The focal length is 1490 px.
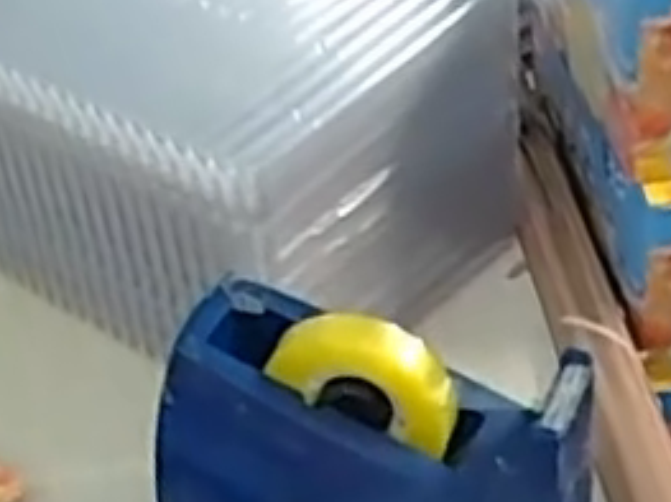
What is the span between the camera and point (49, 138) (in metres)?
0.537

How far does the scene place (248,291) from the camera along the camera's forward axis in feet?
1.551

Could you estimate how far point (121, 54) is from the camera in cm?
56.6

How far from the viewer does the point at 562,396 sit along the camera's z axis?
1.401ft

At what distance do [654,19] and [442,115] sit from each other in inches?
3.29

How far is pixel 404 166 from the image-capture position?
1.794 ft

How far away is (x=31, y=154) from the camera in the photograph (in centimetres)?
55.2

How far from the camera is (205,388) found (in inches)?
17.85

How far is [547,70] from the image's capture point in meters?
0.680

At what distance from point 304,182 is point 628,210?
14.5 cm

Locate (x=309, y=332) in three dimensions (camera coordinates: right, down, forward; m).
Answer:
(-0.008, 0.024, 0.444)

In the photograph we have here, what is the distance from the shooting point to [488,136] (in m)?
0.582

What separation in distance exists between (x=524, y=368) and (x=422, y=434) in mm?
137

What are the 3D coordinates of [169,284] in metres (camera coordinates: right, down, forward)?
(-0.059, 0.012, 0.533)

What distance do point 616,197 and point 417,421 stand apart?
0.185 metres

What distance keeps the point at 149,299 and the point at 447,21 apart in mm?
149

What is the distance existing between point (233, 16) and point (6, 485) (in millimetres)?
190

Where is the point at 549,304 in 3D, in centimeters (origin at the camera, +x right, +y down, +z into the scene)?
(8.3, 2.1, 57.7)

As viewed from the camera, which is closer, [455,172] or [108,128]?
[108,128]
